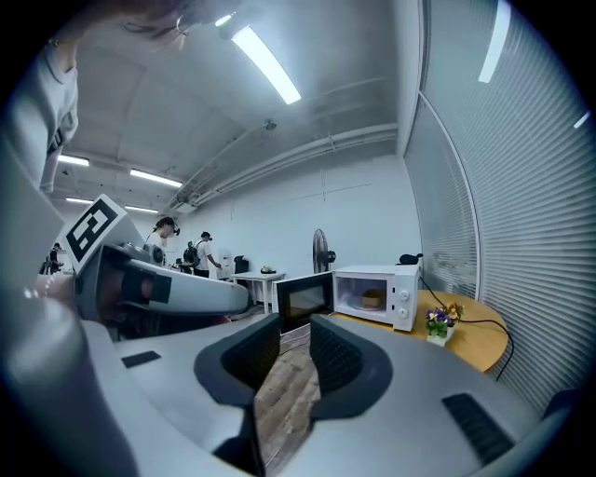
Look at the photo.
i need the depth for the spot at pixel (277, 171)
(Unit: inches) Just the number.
113.3

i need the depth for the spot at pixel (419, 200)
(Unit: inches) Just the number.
55.1

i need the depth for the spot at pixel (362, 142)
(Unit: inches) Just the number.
70.6

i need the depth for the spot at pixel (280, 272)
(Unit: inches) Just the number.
105.2

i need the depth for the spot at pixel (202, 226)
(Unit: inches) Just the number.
158.0

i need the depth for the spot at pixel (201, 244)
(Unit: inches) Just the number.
106.0

